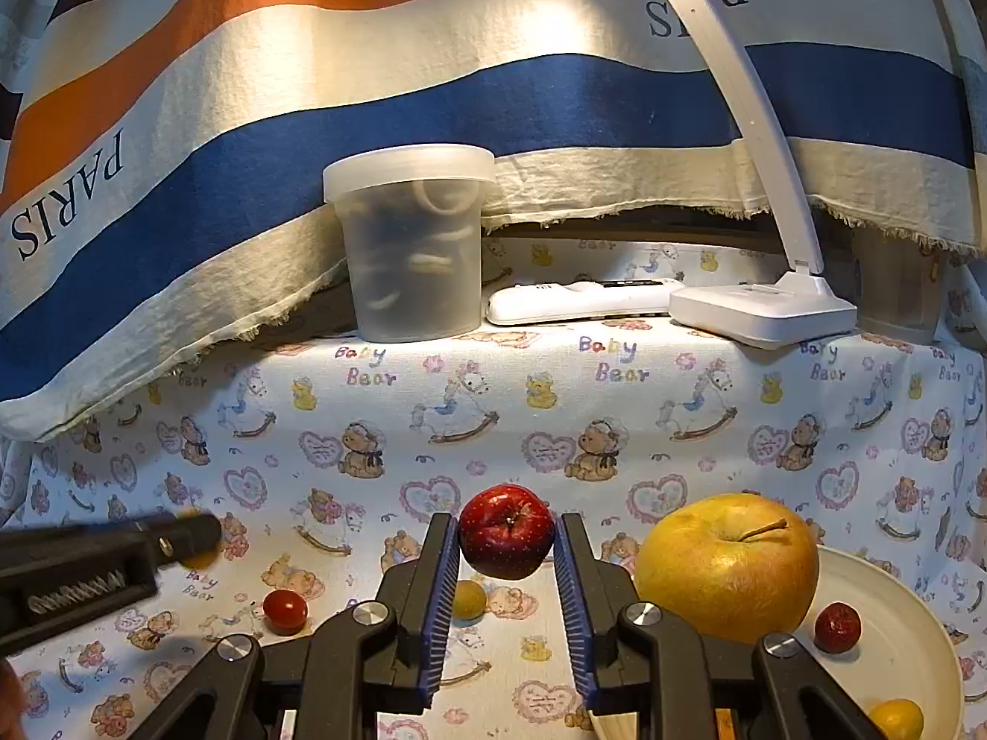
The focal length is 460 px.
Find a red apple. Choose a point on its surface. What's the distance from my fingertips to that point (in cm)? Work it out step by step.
Where the fingertips would meet: pixel (509, 534), depth ~ 12.9 cm
Red apple: pixel (508, 529), depth ~ 11.5 cm
Forward = object depth - fingertip depth = 11.5 - 12.9 = -1.4 cm
Right of the fingertips ~ -0.1 cm
Down from the fingertips ~ -0.5 cm
Straight-line distance = sqrt(forward**2 + right**2 + down**2) = sqrt((-1.4)**2 + (-0.1)**2 + (-0.5)**2) = 1.5 cm
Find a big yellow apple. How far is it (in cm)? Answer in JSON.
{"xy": [731, 563], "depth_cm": 15.8}
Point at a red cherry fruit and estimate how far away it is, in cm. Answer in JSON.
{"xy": [839, 627], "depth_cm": 16.5}
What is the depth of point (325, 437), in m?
0.25
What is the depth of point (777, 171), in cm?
22.0
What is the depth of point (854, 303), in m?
0.27
